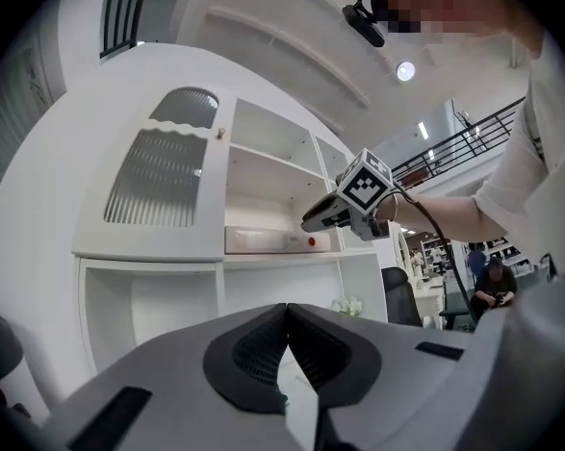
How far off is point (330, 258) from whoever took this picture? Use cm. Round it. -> approximately 48 centimetres
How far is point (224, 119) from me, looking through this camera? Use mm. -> approximately 371 millimetres
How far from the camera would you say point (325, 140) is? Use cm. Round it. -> approximately 71 centimetres
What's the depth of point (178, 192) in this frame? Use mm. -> approximately 248 millimetres
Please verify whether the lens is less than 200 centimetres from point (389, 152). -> no
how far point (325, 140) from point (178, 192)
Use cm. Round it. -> approximately 74 centimetres
